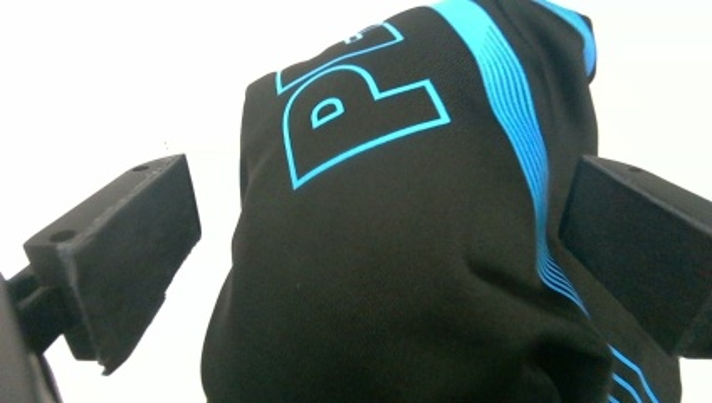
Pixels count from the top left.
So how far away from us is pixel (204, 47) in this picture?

19.4 cm or so.

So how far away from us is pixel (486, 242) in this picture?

6.8 cm or so.

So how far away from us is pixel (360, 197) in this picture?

7.7 cm or so.

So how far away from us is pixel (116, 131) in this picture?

17.0 cm or so.

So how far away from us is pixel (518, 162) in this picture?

8.3 cm or so.

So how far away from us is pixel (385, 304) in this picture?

6.8 cm or so.

